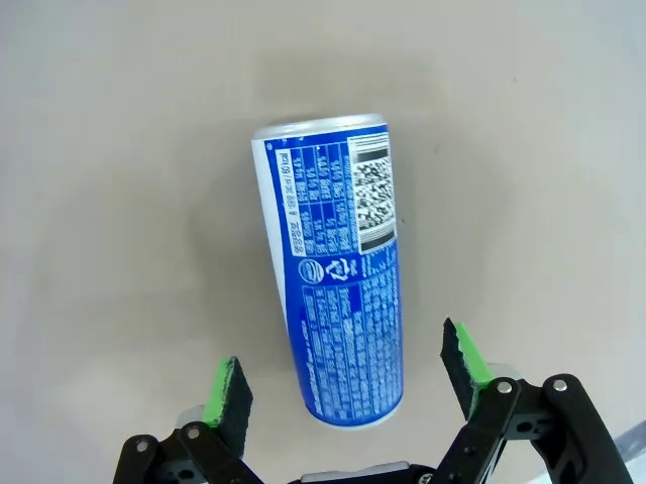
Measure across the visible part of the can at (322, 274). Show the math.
Actual span ≈ 4.7 cm
Edges: (277, 282), (397, 263)
Span in pixels = √((397 - 277)² + (282 - 263)²) = 121 px
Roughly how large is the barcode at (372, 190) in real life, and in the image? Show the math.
Actual span ≈ 3.9 cm
Edges: (367, 135), (379, 246)
Span in pixels = √((379 - 367)² + (246 - 135)²) = 112 px
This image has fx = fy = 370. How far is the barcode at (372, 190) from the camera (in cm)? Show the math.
Depth = focal length × actual span / span in pixels = 370 × 3.9 / 112 = 12.9 cm
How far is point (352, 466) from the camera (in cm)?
23.7
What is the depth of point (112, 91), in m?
0.141
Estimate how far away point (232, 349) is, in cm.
19.1
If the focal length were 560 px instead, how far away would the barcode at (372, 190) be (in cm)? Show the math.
Depth = focal length × actual span / span in pixels = 560 × 3.9 / 112 = 19.5 cm
